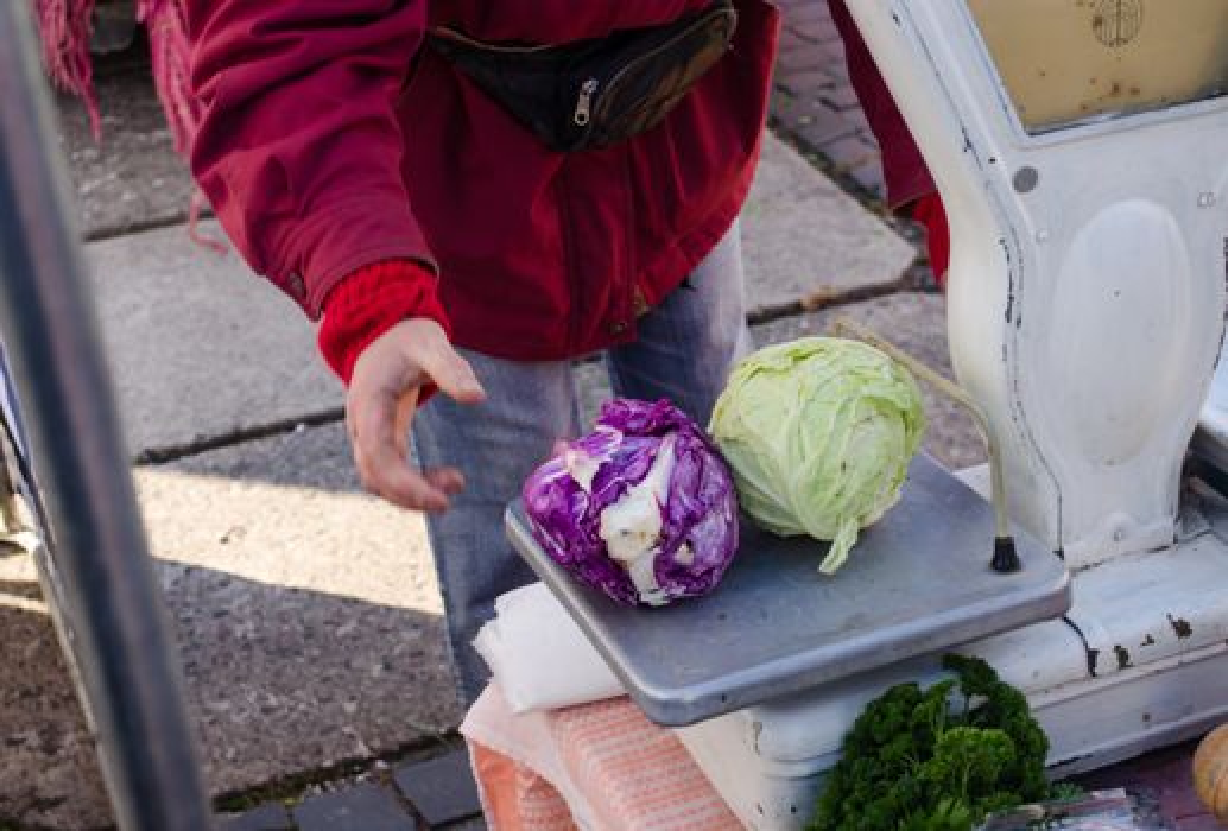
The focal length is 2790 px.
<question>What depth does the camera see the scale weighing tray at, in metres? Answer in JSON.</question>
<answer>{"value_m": 1.85}</answer>
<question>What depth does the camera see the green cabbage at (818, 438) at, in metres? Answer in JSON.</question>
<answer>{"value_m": 1.88}</answer>
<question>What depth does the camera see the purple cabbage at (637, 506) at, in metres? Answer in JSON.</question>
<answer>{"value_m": 1.83}</answer>
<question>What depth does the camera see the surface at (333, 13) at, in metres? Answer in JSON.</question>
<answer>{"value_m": 1.97}</answer>
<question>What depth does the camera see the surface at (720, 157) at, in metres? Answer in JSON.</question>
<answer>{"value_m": 2.38}</answer>
